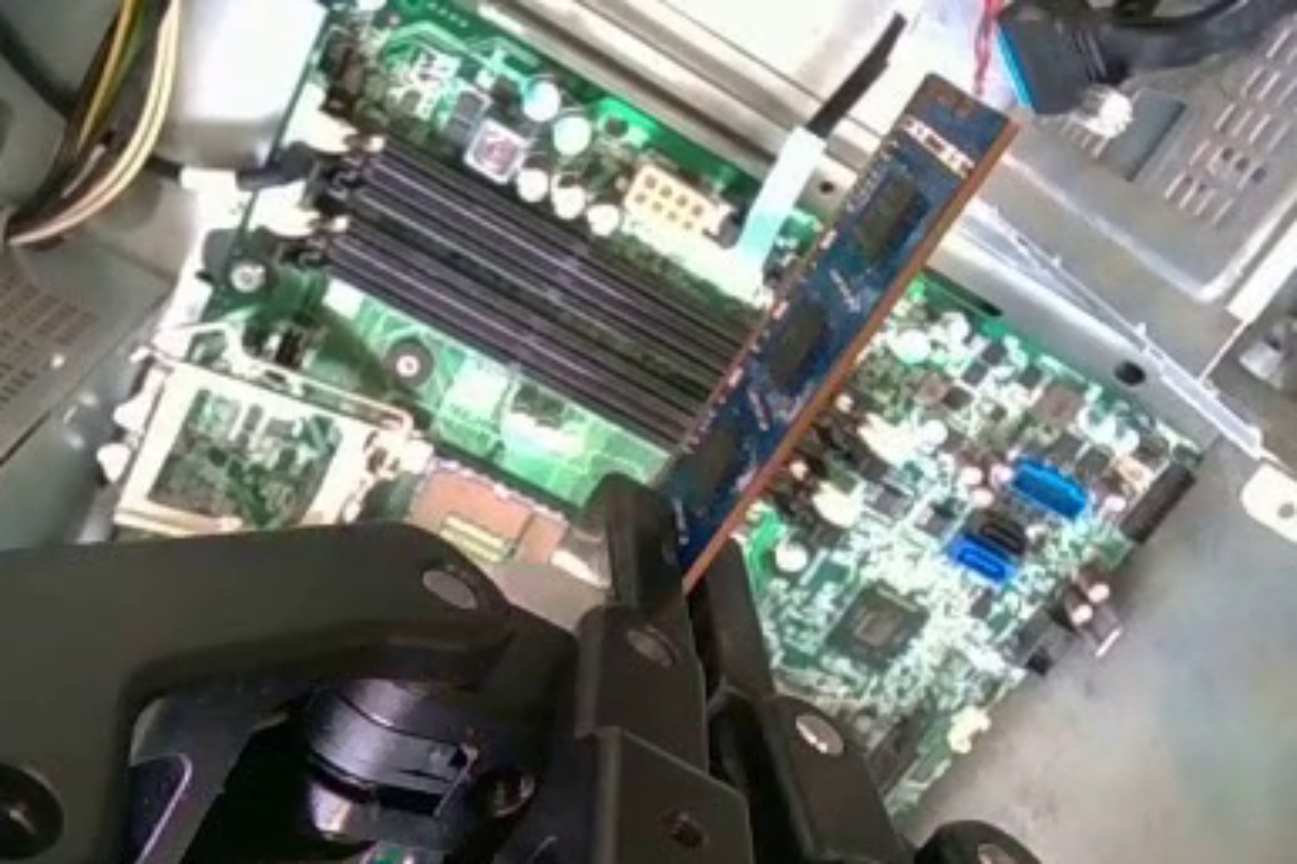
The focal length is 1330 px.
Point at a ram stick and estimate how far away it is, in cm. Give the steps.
Location: (855, 317)
Endpoints: (679, 543), (973, 101)
Apparent span = √((973 − 679)² + (543 − 101)²) = 531 px
Actual span ≈ 5.8 cm
Depth = focal length × actual span / apparent span = 1330 × 5.8 / 531 = 14.5 cm
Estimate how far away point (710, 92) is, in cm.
31.2
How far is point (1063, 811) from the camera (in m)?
0.349
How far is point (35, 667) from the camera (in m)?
0.081
